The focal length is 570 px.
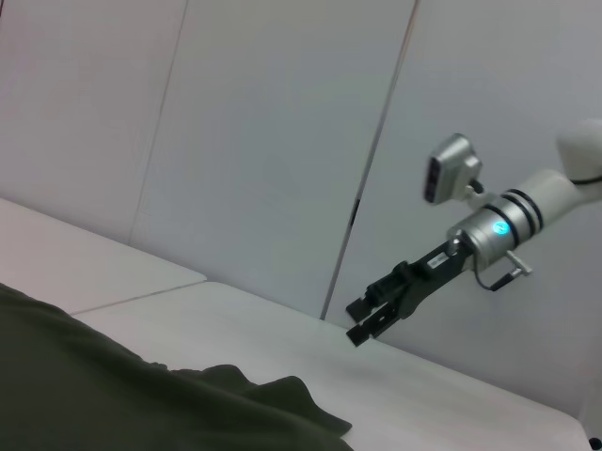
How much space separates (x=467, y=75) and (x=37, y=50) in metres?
0.721

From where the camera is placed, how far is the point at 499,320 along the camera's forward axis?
0.800 meters

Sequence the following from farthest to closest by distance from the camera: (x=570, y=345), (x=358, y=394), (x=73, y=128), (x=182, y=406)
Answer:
(x=73, y=128)
(x=570, y=345)
(x=358, y=394)
(x=182, y=406)

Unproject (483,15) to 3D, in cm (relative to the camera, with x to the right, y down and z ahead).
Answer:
(25.3, -28.6, 77.4)

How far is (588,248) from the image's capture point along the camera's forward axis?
0.762m

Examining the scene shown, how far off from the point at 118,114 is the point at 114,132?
0.105 feet

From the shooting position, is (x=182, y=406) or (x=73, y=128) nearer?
(x=182, y=406)

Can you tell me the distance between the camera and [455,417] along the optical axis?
2.096 feet

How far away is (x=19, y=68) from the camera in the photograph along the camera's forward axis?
1.017 metres

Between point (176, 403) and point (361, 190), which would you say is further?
point (361, 190)

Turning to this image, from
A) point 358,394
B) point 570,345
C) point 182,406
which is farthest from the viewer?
point 570,345

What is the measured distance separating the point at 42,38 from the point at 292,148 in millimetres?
494

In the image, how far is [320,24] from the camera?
84.1cm

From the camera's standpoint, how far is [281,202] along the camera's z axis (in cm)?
88.1

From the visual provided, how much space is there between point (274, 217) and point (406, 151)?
0.224 meters

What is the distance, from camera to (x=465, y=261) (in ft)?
2.004

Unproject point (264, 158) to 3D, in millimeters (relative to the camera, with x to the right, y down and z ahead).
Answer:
(-46, -109, 884)

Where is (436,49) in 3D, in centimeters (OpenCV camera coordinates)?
(19.5, -24.7, 79.4)

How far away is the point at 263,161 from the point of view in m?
0.885

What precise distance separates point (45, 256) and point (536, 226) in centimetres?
63.1

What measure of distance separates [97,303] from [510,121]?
57.8 cm

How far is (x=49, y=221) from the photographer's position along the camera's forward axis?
1005 mm

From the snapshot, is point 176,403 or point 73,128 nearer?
point 176,403
